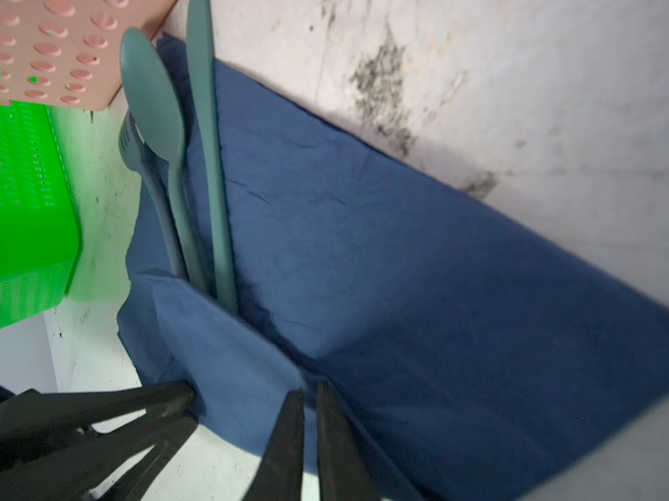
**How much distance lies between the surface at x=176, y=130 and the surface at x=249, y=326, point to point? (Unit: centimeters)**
about 8.6 cm

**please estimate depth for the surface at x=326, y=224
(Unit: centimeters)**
about 8.7 cm

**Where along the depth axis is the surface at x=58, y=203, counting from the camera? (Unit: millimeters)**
about 242 mm

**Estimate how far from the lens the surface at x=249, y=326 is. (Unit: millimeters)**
about 102 mm

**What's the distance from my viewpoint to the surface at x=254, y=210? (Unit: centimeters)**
about 10.4 cm

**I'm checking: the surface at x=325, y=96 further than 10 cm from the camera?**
no

